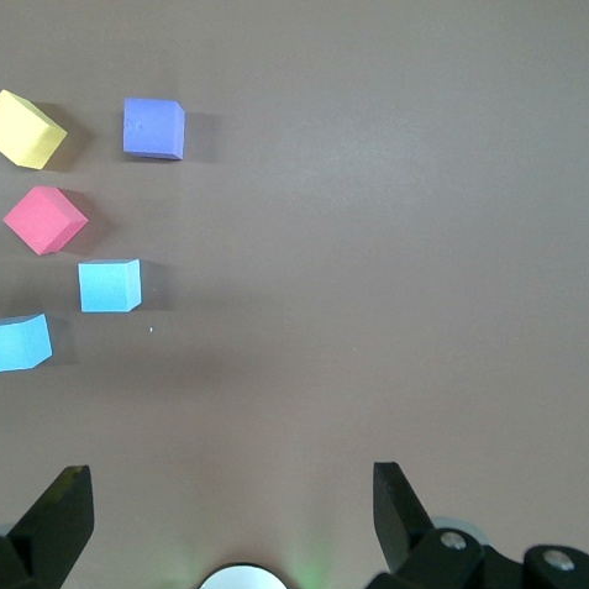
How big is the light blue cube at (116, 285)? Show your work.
Real span ≈ 7.1 cm
Edges: (80, 287), (139, 285)
Apparent span = √((139 - 80)² + (287 - 285)²) = 59 px
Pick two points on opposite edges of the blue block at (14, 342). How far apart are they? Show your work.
Real span ≈ 6.5 cm
Edges: (11, 318), (18, 370)
Apparent span = √((18 - 11)² + (370 - 318)²) = 52 px
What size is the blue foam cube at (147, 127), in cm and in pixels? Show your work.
Real span ≈ 6.8 cm
Edges: (123, 127), (183, 129)
Apparent span = √((183 - 123)² + (129 - 127)²) = 60 px
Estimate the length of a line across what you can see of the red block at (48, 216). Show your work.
Real span ≈ 7.5 cm
Edges: (24, 241), (67, 198)
Apparent span = √((67 - 24)² + (241 - 198)²) = 61 px
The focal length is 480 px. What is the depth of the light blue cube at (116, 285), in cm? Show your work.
Depth = focal length × real span / apparent span = 480 × 7.1 / 59 = 57.8 cm
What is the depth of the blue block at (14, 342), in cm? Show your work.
Depth = focal length × real span / apparent span = 480 × 6.5 / 52 = 60.0 cm
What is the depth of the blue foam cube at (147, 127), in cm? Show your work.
Depth = focal length × real span / apparent span = 480 × 6.8 / 60 = 54.4 cm
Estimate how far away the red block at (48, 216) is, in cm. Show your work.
Depth = focal length × real span / apparent span = 480 × 7.5 / 61 = 59.0 cm
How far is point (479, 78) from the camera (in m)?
0.589
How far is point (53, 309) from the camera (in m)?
0.649
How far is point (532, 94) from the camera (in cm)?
59.1
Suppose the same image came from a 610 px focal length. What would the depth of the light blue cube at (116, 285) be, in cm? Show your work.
Depth = focal length × real span / apparent span = 610 × 7.1 / 59 = 73.4 cm
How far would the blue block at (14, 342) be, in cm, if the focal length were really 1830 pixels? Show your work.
Depth = focal length × real span / apparent span = 1830 × 6.5 / 52 = 228.8 cm
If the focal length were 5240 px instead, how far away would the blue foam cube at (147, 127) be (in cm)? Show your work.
Depth = focal length × real span / apparent span = 5240 × 6.8 / 60 = 593.9 cm
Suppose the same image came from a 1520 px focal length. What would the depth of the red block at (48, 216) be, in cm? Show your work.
Depth = focal length × real span / apparent span = 1520 × 7.5 / 61 = 186.9 cm
